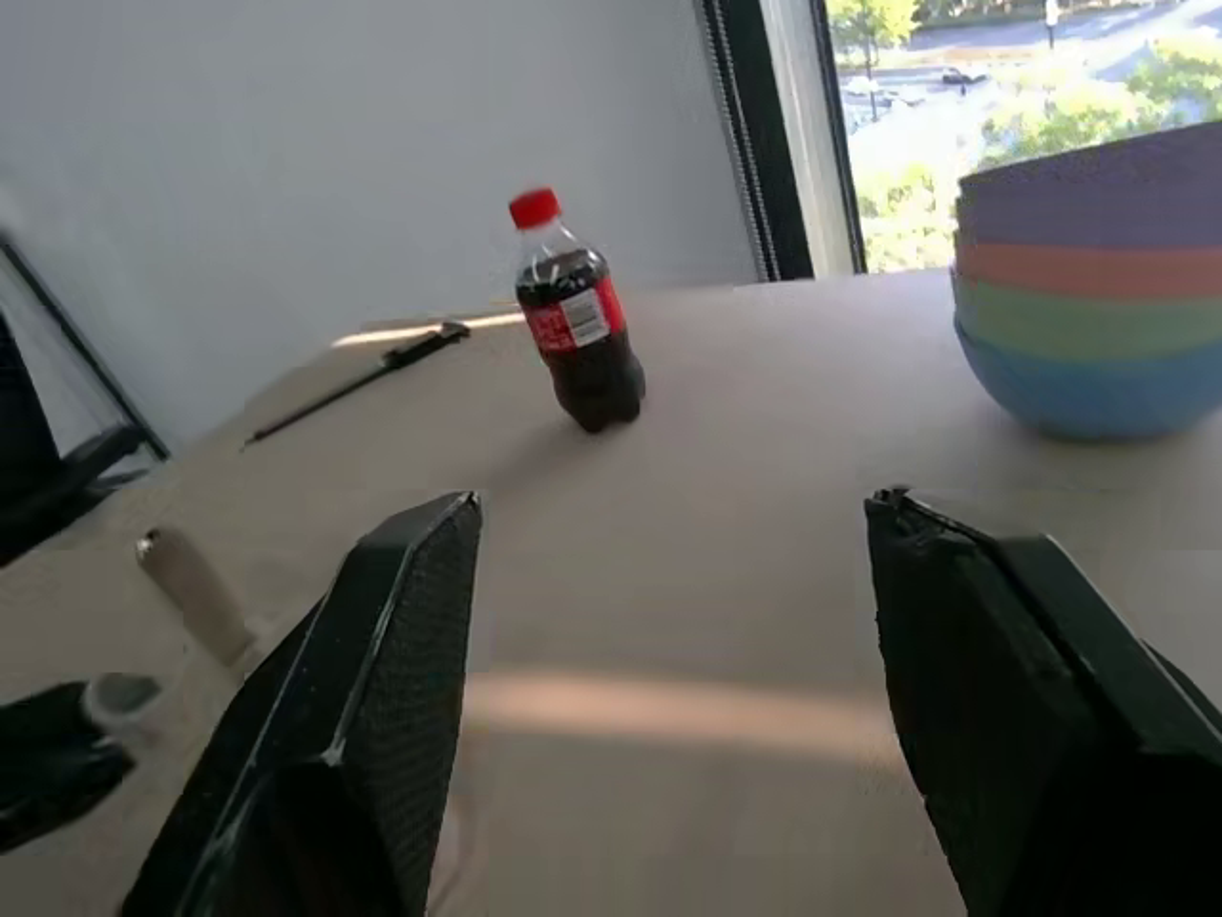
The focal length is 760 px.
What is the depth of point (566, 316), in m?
0.445
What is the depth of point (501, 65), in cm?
85.1
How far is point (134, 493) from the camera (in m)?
0.701
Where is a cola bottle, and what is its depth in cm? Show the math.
Pixel: (566, 295)
Endpoints: (532, 192), (609, 422)
Span in the image = √((609 - 532)² + (422 - 192)²) = 243 px
True span ≈ 14.6 cm
Depth = focal length · true span / span in the image = 760 · 14.6 / 243 = 45.7 cm
